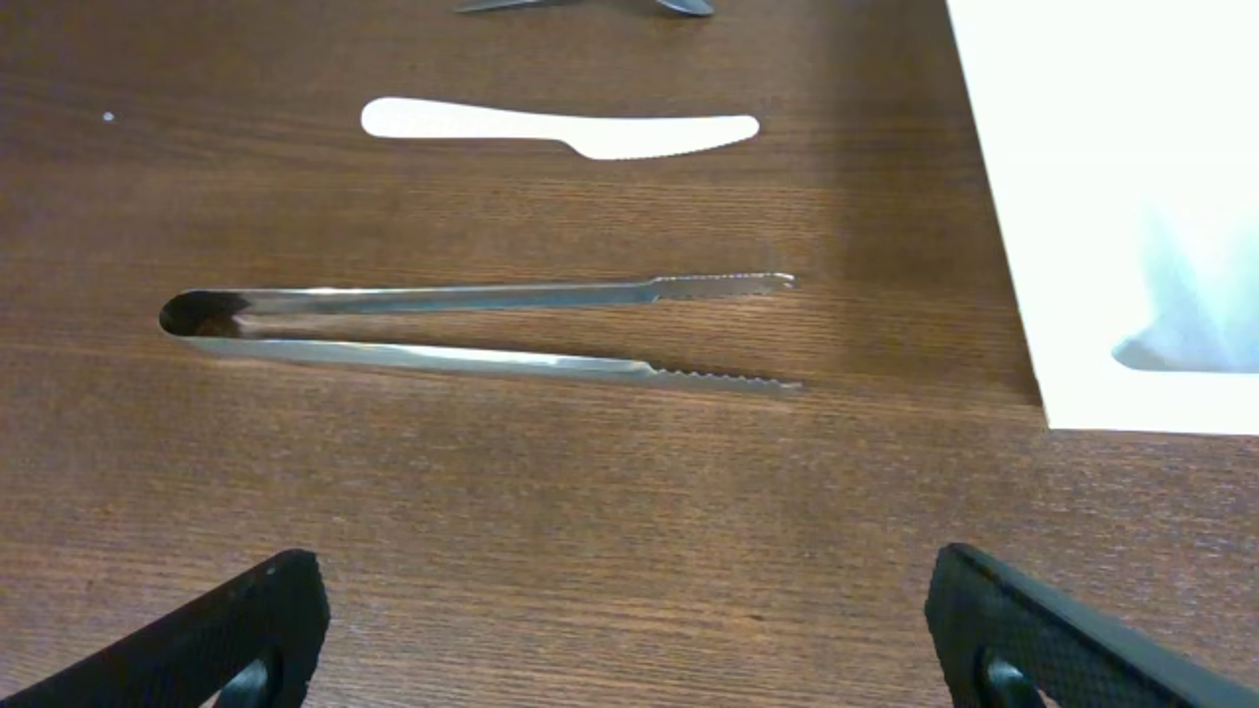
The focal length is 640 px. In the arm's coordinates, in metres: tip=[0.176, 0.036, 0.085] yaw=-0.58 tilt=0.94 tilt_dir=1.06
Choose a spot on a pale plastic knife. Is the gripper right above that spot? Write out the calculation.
Pale plastic knife: pixel (610, 138)
Going straight down, the gripper lands at: (661, 633)
Offset right in the picture ~ -0.018 m
Offset up in the picture ~ 0.193 m
Picture right, in the arm's axes = (cos(yaw), sin(yaw)) = (cos(-0.58), sin(-0.58)) = (0.836, -0.548)
Picture up, in the arm's axes = (-sin(yaw), cos(yaw)) = (0.548, 0.836)
Move = offset right * picture right + offset up * picture up = -0.018 * (0.836, -0.548) + 0.193 * (0.548, 0.836) = (0.091, 0.171) m
Goal = tip + move = (0.176, 0.036) + (0.091, 0.171) = (0.267, 0.207) m
Length of the move = sqrt(0.091**2 + 0.171**2) = 0.194 m
Lined up (within 0.02 m)? 0.194 >= 0.02, so no
